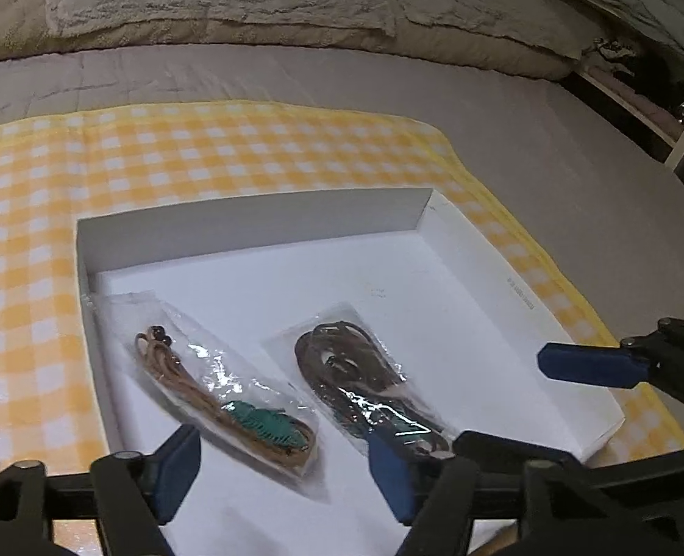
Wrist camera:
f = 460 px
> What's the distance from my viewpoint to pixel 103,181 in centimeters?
37.8 cm
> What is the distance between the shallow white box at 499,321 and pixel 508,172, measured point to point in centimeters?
36.3 cm
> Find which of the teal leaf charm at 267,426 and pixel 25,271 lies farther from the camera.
Pixel 25,271
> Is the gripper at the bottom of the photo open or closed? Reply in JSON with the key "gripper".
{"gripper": "open"}
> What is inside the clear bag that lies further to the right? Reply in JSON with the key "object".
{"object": "coiled dark brown cord"}
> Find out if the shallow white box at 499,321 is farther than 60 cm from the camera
No
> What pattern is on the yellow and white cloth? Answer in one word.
Checked
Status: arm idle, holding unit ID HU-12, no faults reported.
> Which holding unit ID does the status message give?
HU-12
